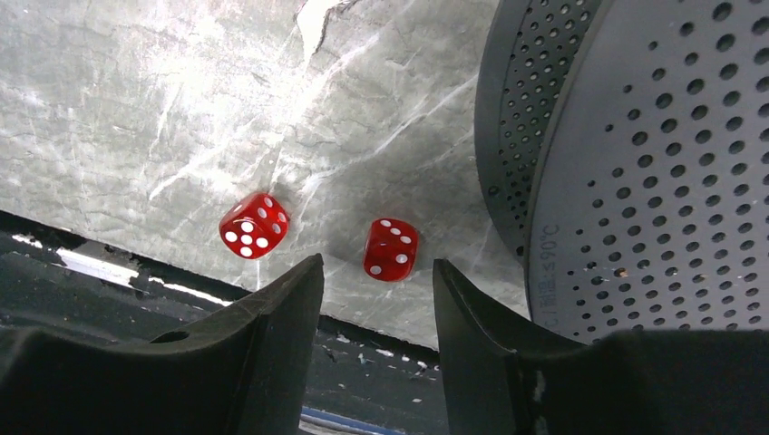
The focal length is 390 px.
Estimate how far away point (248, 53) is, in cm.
12.1
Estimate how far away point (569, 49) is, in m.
0.118
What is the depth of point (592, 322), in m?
0.087
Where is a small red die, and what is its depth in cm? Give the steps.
Location: (255, 222)
Opposite edges: (231, 249), (277, 203)
Size in pixels = sqrt((277 - 231)^2 + (249 - 203)^2) = 65 px
Actual size: about 2.3 cm
Distance from the camera = focal length * actual size / size in pixels = 390 * 2.3 / 65 = 13.8 cm
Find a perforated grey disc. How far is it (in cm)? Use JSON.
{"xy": [649, 251], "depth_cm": 7.7}
